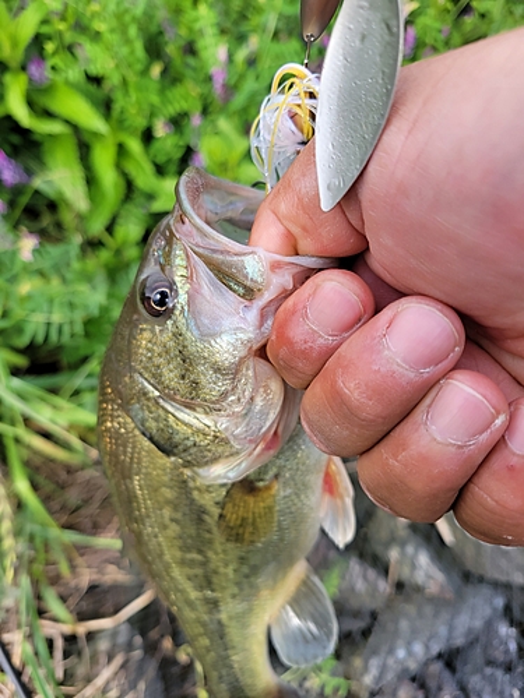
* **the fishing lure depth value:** 10.1 inches
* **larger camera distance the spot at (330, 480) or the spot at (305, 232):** the spot at (330, 480)
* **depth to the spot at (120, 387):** 11.7 inches
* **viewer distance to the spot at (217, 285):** 10.2 inches
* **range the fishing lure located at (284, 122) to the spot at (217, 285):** 2.2 inches
